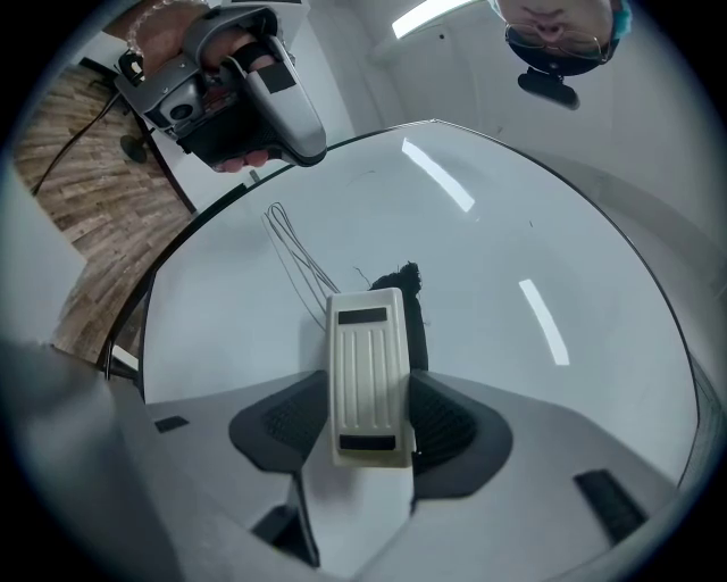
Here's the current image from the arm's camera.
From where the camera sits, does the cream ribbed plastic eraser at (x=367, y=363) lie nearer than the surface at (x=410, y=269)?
Yes.

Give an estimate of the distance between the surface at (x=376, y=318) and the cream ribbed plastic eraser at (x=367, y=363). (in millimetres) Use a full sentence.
The cream ribbed plastic eraser at (x=367, y=363) lies at a distance from the surface at (x=376, y=318) of about 27 millimetres.

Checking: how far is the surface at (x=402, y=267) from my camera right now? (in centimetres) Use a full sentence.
The camera sees the surface at (x=402, y=267) at a depth of 15.5 centimetres.

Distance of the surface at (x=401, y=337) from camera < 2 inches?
No.

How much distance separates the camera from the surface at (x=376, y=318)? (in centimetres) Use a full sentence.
The surface at (x=376, y=318) sits 10.4 centimetres from the camera.

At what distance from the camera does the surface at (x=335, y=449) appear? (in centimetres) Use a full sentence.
From the viewpoint of this photo, the surface at (x=335, y=449) is 7.6 centimetres away.

